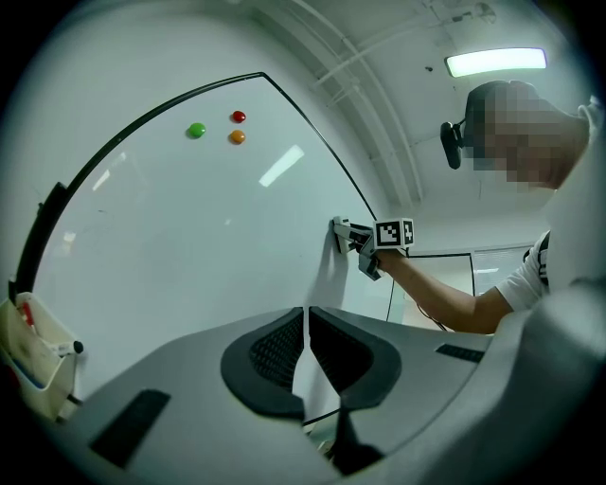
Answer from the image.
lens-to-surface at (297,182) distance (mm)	346
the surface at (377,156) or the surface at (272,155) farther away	surface at (377,156)
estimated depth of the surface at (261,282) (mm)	256
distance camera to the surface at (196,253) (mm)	188
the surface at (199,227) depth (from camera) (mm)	193
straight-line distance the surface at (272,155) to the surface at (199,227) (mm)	223
